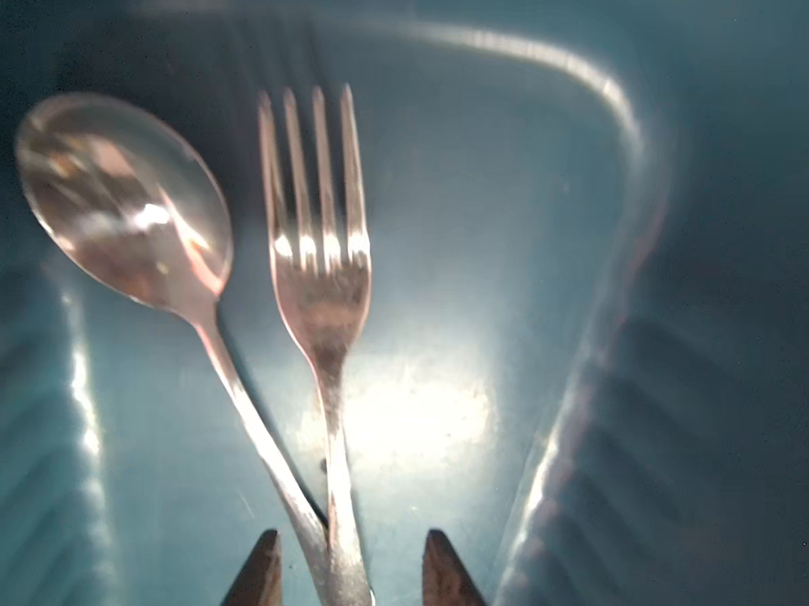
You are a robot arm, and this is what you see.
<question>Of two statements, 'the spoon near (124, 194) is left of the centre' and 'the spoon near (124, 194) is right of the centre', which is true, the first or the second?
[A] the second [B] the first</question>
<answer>B</answer>
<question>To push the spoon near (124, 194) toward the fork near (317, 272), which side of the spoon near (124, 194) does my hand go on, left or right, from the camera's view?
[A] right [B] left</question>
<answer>B</answer>
